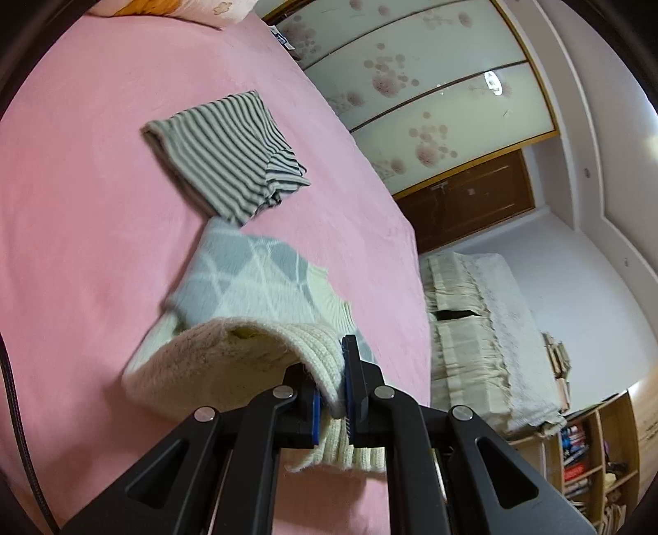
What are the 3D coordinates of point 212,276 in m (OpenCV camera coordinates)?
(-0.122, -0.003, 0.249)

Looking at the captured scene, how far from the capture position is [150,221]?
230mm

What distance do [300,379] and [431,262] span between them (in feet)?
7.407

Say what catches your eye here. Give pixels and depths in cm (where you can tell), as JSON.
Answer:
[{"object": "folded grey-striped garment", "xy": [230, 165], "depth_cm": 33.2}, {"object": "pink bedspread", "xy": [82, 206]}]

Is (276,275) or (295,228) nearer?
(276,275)

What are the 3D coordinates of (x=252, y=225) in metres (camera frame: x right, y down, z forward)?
(-0.118, -0.084, 0.380)

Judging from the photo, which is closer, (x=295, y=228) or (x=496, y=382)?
(x=295, y=228)

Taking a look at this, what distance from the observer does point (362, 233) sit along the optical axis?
80.8 cm

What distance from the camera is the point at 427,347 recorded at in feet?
3.057

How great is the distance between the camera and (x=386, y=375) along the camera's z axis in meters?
0.569

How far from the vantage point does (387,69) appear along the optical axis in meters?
1.487

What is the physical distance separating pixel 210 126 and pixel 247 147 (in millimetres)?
78

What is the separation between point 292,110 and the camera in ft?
2.398

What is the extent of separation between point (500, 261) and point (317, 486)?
2361 millimetres

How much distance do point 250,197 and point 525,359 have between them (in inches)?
67.25

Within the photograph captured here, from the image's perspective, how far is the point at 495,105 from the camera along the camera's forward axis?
4.649 ft

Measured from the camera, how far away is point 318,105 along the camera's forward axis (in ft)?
3.478

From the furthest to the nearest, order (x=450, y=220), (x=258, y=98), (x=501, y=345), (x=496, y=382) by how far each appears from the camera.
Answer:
(x=450, y=220) > (x=501, y=345) > (x=496, y=382) > (x=258, y=98)
